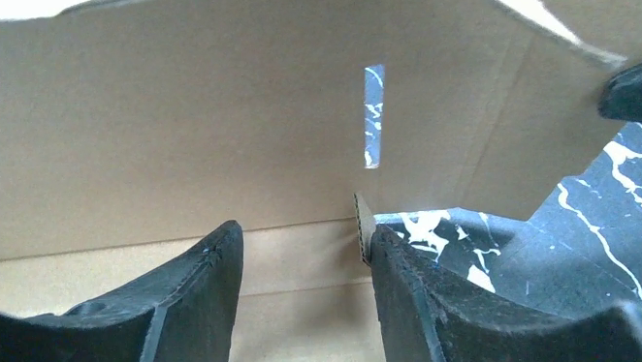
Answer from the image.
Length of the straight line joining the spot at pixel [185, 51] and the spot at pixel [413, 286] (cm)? Roughly 7.5 cm.
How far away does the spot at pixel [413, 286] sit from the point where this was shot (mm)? It's 91 mm away.
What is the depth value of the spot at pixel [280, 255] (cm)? Approximately 18.1 cm.
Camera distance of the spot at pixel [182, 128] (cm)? Looks like 12.2 cm.
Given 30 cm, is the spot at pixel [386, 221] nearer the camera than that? yes
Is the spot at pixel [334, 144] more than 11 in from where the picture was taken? no
